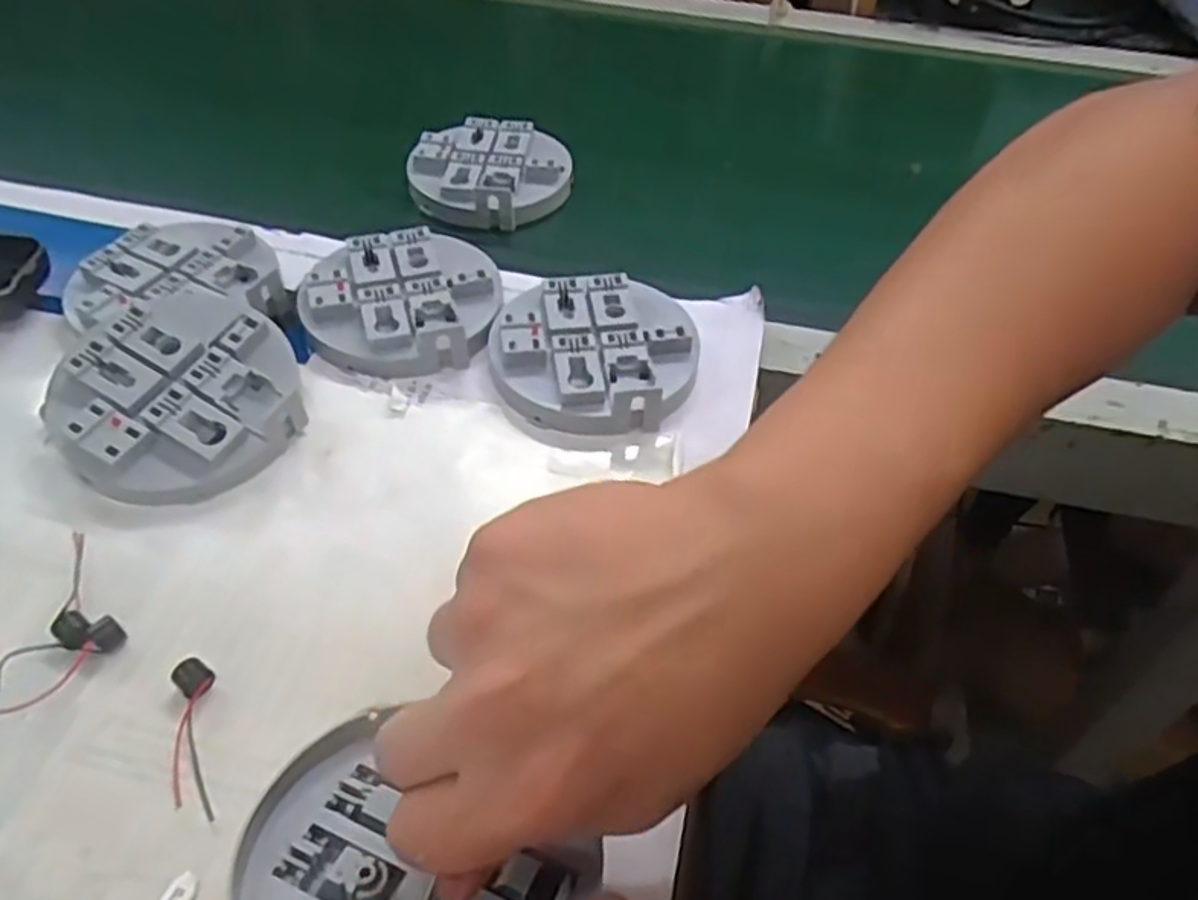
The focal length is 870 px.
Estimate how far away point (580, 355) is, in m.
0.417
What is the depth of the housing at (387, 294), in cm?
45.0
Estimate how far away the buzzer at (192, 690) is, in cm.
30.4
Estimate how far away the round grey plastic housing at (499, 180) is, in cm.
55.2
